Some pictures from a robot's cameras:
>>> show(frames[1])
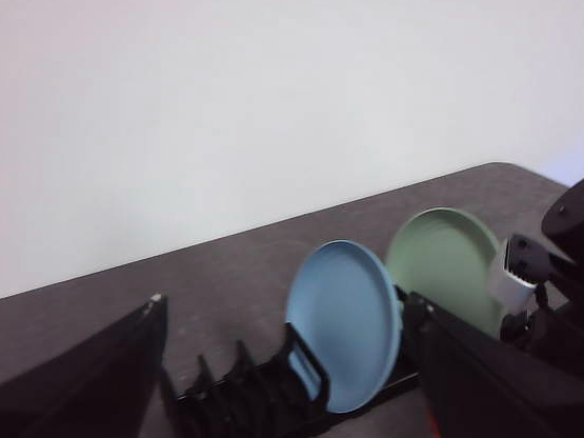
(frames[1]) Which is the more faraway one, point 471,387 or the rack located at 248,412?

rack located at 248,412

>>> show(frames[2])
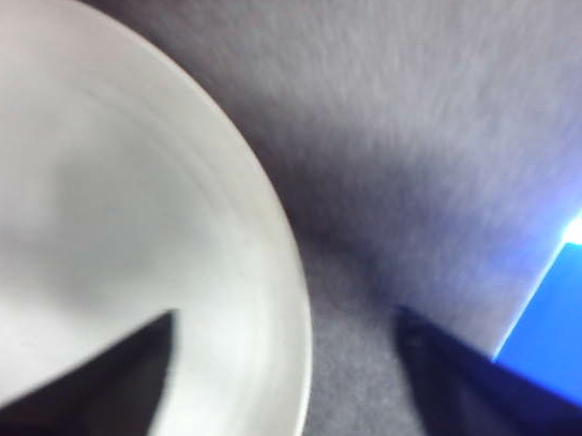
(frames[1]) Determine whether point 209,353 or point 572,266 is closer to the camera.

point 572,266

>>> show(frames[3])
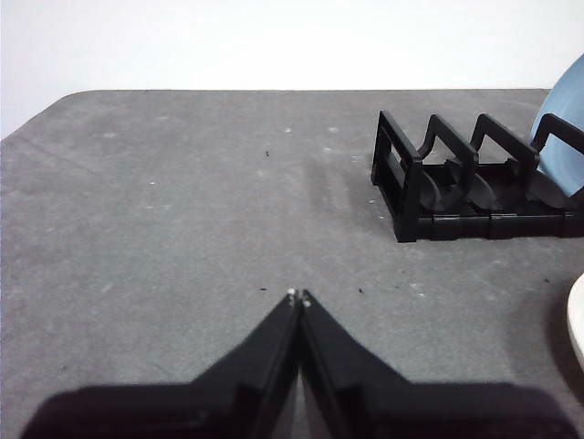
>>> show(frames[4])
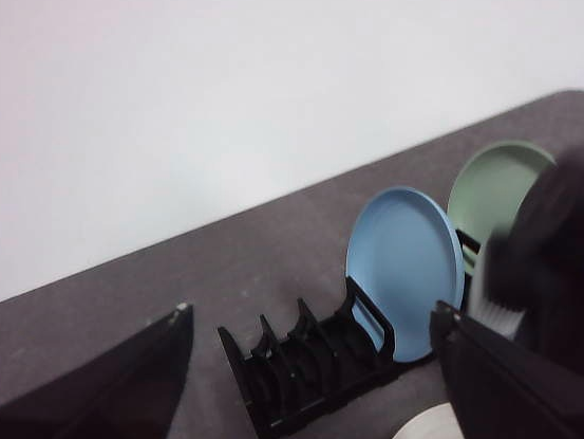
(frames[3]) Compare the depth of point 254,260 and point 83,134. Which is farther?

point 83,134

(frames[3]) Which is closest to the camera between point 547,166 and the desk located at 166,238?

desk located at 166,238

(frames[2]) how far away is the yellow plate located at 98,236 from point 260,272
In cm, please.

5.2

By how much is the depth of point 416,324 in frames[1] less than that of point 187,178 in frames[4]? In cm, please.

73.0

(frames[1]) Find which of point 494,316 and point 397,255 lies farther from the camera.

point 397,255

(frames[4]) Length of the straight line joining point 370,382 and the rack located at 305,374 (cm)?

7.6

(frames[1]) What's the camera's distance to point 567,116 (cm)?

123.6

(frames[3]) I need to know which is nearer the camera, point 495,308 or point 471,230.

point 495,308

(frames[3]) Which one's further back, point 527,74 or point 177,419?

point 527,74

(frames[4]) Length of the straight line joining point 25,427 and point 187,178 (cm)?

80.5

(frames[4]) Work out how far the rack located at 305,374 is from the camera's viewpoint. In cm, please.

56.2

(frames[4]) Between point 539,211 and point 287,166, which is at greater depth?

point 287,166

